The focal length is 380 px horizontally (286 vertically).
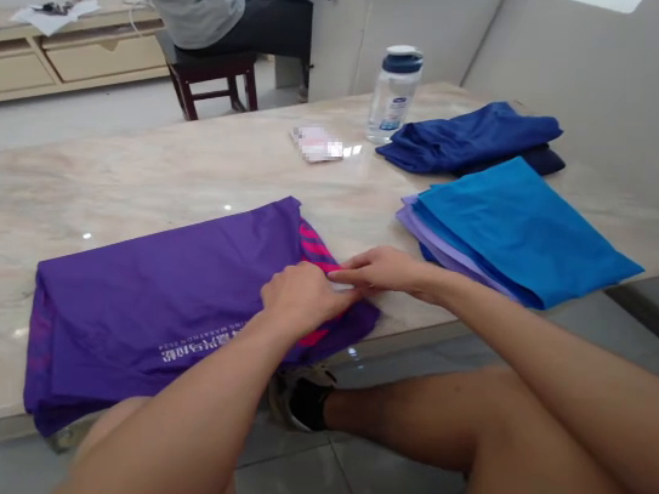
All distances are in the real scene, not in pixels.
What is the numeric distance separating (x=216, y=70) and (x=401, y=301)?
3.680ft

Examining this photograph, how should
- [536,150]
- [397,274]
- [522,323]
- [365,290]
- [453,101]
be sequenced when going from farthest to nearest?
1. [453,101]
2. [536,150]
3. [365,290]
4. [397,274]
5. [522,323]

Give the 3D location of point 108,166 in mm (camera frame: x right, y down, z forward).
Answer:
(-454, -218, 693)

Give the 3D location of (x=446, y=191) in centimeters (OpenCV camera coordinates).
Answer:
(16.6, -11.0, 59.4)

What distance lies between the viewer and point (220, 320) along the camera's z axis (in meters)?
0.512

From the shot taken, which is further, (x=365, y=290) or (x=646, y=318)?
(x=646, y=318)

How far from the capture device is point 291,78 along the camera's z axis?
162.2 cm

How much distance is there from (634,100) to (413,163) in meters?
0.473

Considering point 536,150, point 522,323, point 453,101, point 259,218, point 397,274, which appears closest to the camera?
point 522,323

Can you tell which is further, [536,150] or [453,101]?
[453,101]

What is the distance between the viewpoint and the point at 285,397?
712mm

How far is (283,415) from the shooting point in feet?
2.397

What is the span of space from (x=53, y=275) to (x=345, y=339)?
0.440m

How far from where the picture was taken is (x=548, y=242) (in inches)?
21.54

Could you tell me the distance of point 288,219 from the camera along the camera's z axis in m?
0.595

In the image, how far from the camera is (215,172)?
70.3 cm

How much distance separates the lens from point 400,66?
2.049 ft

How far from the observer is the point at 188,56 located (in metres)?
1.068

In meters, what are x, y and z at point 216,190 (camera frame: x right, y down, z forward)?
(-0.211, -0.138, 0.669)

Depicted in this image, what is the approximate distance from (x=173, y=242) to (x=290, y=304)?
292mm

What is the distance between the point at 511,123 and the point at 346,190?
332 millimetres

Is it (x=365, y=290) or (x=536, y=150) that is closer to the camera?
(x=365, y=290)

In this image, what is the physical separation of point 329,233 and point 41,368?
464 mm
